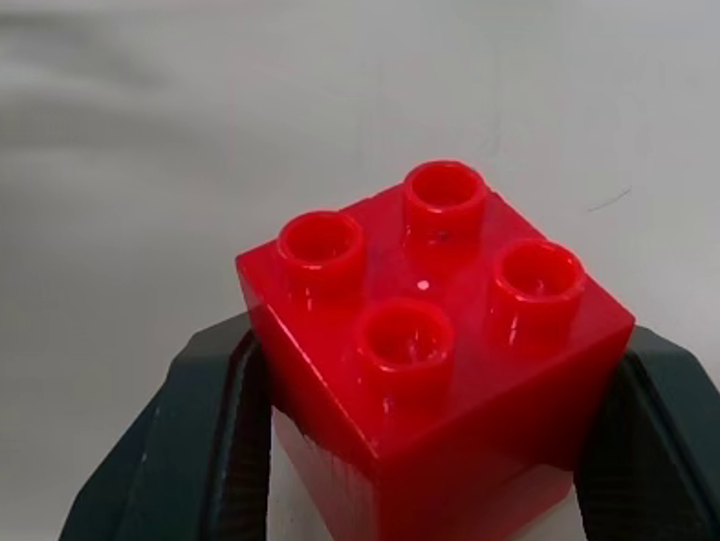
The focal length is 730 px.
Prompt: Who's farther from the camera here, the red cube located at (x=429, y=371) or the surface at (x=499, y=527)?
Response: the surface at (x=499, y=527)

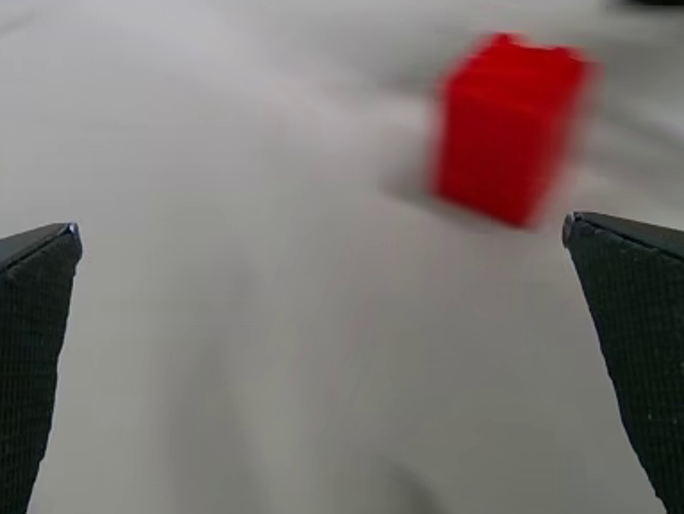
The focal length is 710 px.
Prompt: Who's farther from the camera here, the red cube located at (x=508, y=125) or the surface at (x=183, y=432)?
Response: the red cube located at (x=508, y=125)

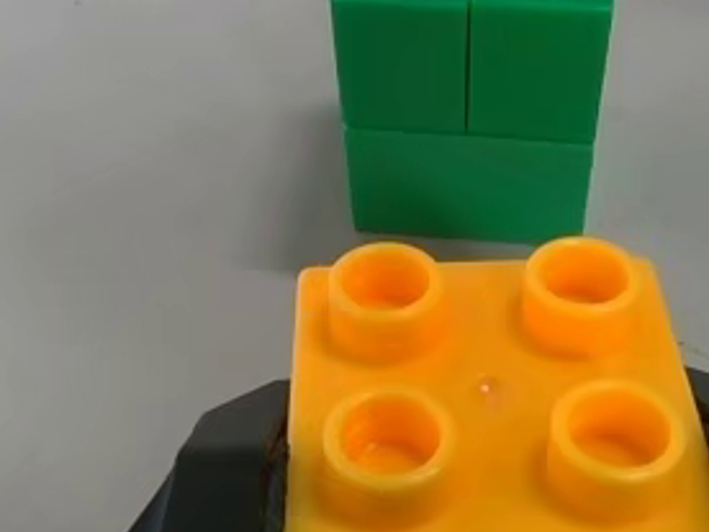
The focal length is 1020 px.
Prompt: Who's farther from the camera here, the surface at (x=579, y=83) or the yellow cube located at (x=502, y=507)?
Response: the surface at (x=579, y=83)

